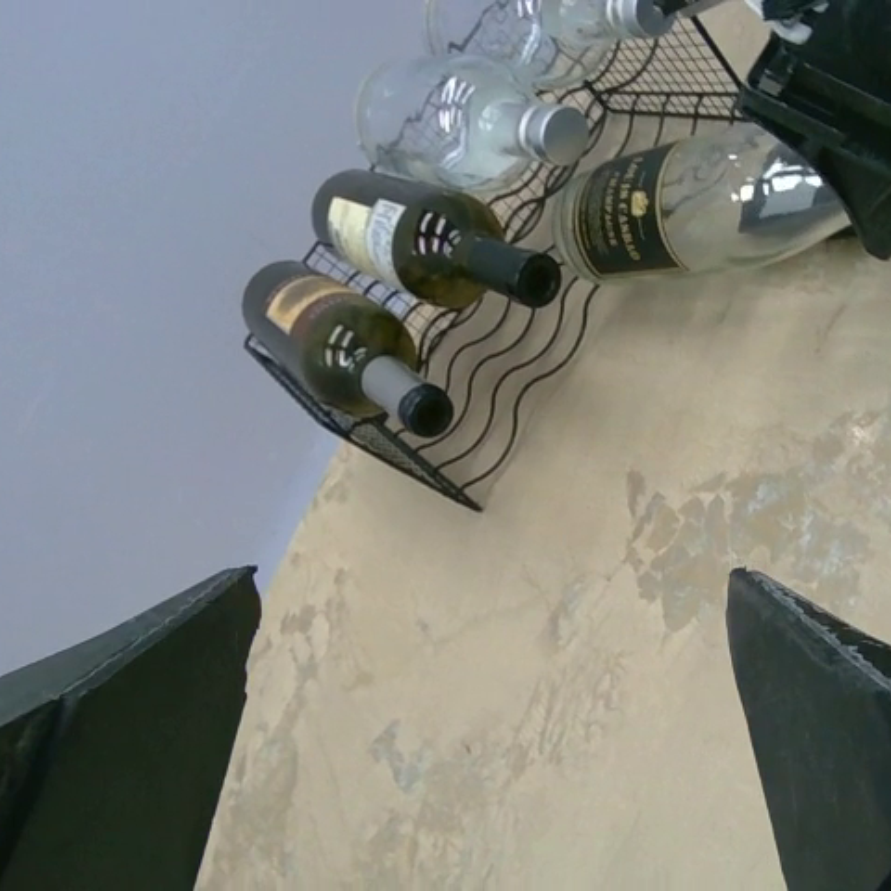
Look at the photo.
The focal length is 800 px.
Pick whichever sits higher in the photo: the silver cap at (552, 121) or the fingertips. The silver cap at (552, 121)
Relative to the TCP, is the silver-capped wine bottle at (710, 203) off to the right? Yep
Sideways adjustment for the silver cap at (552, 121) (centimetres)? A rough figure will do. 2 cm to the right
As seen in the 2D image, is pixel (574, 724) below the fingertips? Yep
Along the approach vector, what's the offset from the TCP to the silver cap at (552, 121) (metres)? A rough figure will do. 0.36 m
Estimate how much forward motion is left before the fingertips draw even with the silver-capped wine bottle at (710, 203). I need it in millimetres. 332 mm
